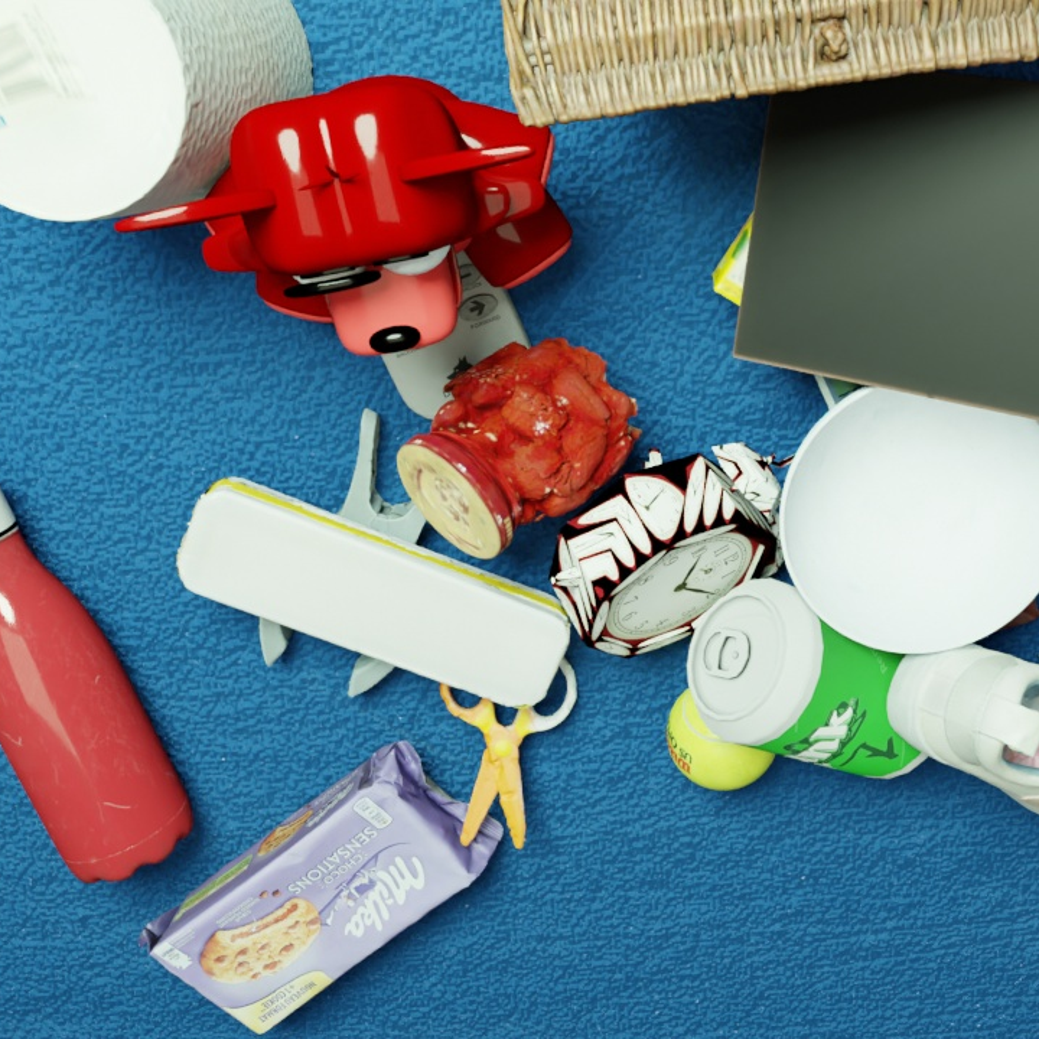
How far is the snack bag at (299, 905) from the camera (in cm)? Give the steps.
Opposite edges: (196, 990), (453, 797)
Actual span ≈ 19.4 cm
Apparent span = sqrt((453 - 196)^2 + (990 - 797)^2) = 321 px
Focal length ≈ 1320 px
Distance = focal length * actual span / apparent span = 1320 * 19.4 / 321 = 79.8 cm
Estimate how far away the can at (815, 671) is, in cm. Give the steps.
Opposite edges: (692, 696), (924, 757)
Actual span ≈ 13.1 cm
Apparent span = sqrt((924 - 692)^2 + (757 - 696)^2) = 240 px
Distance = focal length * actual span / apparent span = 1320 * 13.1 / 240 = 72.0 cm
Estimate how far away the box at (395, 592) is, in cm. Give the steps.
Opposite edges: (187, 525), (559, 664)
Actual span ≈ 21.5 cm
Apparent span = sqrt((559 - 187)^2 + (664 - 525)^2) = 397 px
Distance = focal length * actual span / apparent span = 1320 * 21.5 / 397 = 71.5 cm
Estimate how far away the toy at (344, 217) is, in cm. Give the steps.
Opposite edges: (116, 223), (569, 223)
Actual span ≈ 19.5 cm
Apparent span = 569 - 116 = 453 px
Distance = focal length * actual span / apparent span = 1320 * 19.5 / 453 = 56.8 cm
